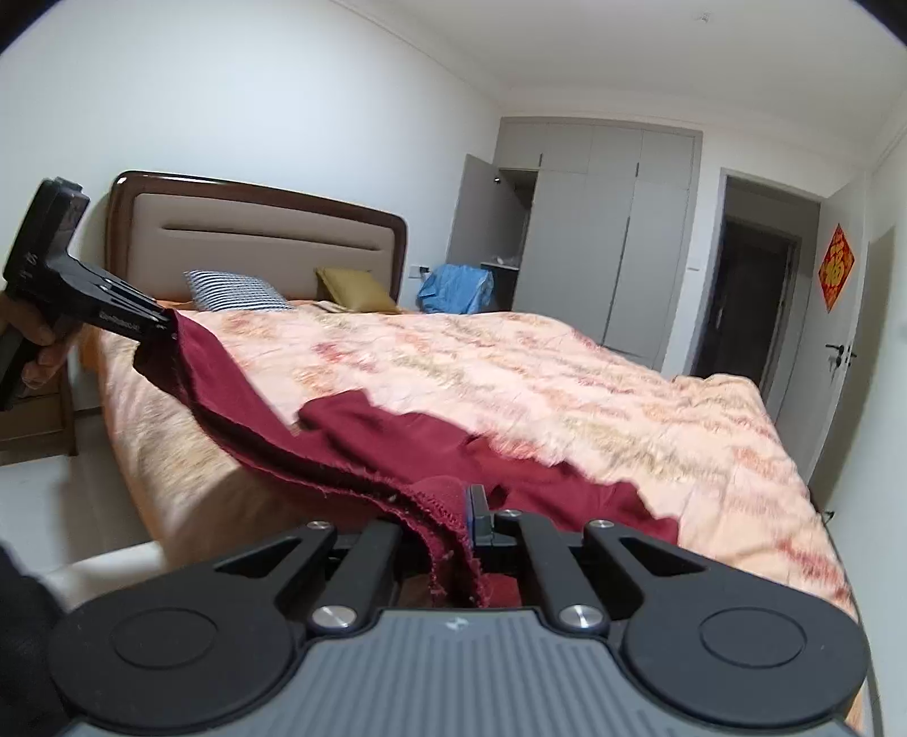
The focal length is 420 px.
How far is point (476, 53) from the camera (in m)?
2.468
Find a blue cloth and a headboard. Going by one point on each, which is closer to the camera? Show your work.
Blue cloth: at (458, 290), depth ~ 306.5 cm
Headboard: at (168, 223), depth ~ 139.5 cm
Depths: 139.5 < 306.5
Closer: headboard
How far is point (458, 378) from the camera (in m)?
1.000
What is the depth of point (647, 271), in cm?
275.0
